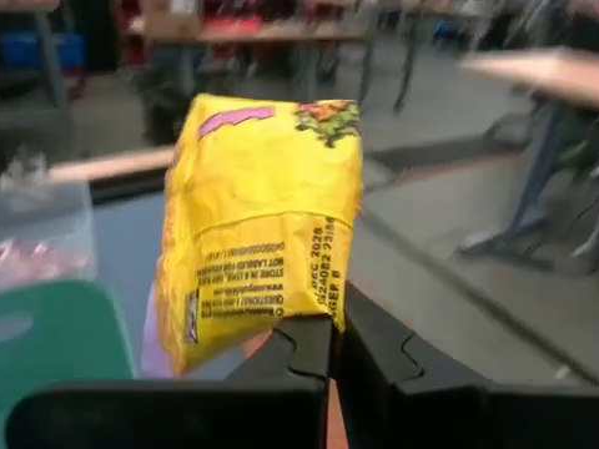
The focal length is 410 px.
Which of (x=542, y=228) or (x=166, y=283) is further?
(x=542, y=228)

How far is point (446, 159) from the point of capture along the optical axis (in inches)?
116.71

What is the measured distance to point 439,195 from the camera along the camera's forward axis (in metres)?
2.514

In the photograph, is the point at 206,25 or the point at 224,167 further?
the point at 206,25

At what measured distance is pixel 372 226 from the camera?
219.1 cm

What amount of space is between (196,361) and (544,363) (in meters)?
1.741

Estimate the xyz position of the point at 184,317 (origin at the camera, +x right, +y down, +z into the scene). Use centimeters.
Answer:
(-2.7, 2.2, 9.5)

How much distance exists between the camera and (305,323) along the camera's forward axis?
0.256 ft

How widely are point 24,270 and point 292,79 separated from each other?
4.036m

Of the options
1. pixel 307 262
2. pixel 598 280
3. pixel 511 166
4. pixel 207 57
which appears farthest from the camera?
pixel 207 57

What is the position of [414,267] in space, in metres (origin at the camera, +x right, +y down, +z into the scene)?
(0.544, 0.203, 1.913)

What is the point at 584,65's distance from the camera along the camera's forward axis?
1.864 metres

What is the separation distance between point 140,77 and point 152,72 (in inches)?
16.41

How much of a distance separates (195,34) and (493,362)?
245.9 centimetres

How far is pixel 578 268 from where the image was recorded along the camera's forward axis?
6.477 ft

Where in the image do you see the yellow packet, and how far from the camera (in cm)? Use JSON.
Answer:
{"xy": [262, 200], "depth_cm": 9.4}

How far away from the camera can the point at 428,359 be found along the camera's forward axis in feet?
0.214

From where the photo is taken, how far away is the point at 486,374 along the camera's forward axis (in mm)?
1434
